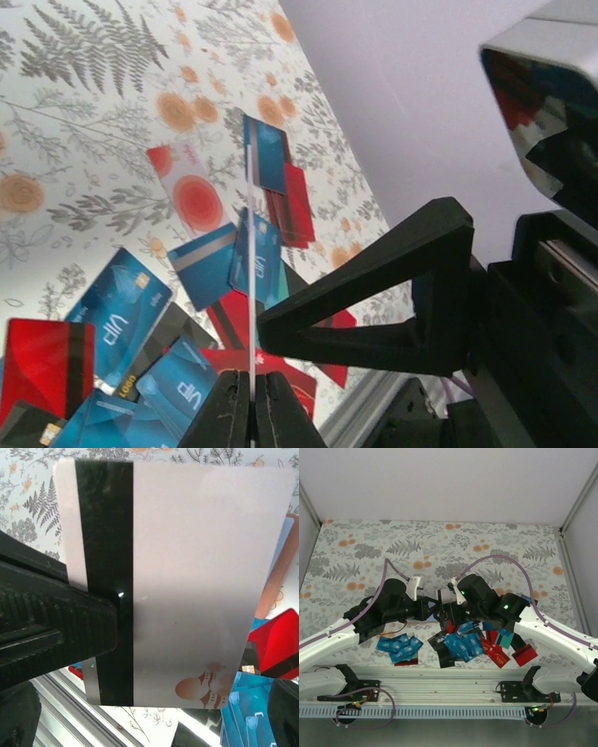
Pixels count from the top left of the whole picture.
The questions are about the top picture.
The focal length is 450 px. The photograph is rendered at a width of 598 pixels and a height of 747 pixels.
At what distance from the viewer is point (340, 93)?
28.30 inches

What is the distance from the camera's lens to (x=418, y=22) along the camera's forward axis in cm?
64.1

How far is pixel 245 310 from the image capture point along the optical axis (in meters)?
0.391

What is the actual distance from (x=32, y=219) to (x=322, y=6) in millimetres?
573

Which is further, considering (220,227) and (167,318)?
(220,227)

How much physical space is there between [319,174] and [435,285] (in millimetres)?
420

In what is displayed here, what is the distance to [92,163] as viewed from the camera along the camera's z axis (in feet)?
1.070

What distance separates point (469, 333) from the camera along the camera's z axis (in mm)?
167

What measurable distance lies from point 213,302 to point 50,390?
0.474 feet

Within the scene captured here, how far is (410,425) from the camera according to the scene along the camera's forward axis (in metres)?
0.451

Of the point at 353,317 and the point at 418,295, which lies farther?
the point at 353,317

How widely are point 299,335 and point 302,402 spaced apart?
276 mm

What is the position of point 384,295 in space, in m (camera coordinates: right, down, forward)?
(0.103, 0.089, 0.577)

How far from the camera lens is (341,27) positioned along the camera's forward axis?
2.274 ft

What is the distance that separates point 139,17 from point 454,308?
0.404m

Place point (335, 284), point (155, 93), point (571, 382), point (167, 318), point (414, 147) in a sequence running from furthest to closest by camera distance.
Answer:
point (414, 147) → point (155, 93) → point (167, 318) → point (335, 284) → point (571, 382)

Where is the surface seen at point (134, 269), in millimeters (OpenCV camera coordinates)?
(-121, 33, 321)

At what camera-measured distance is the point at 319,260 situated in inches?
19.74

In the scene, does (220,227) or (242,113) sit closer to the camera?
(220,227)

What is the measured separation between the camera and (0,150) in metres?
0.275

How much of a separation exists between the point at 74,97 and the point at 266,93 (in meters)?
0.254

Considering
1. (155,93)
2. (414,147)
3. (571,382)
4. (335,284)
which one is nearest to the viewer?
(571,382)

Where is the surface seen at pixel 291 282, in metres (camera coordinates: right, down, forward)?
(-0.010, 0.058, 0.449)
